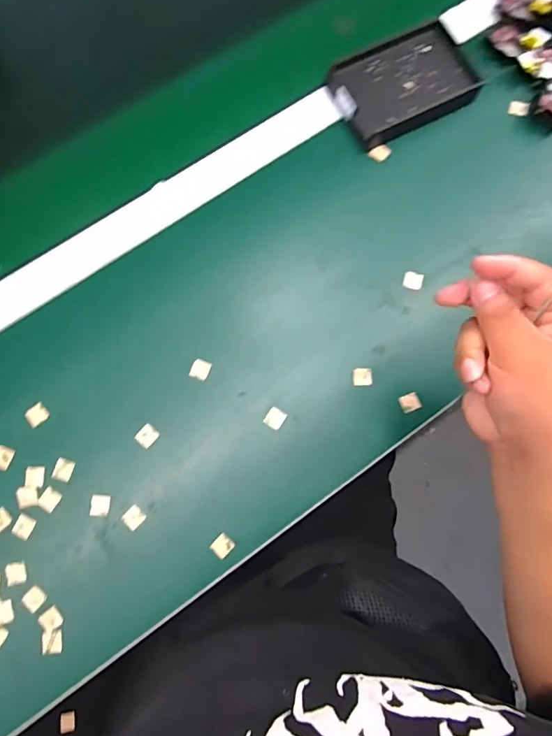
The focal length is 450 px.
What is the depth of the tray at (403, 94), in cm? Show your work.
Opposite edges: (341, 113), (463, 55)
Real span ≈ 14.0 cm
Span in the image = √((463 − 341)² + (113 − 55)²) = 135 px
Distance = focal length × real span ÷ span in the image = 450 × 14.0 ÷ 135 = 46.7 cm
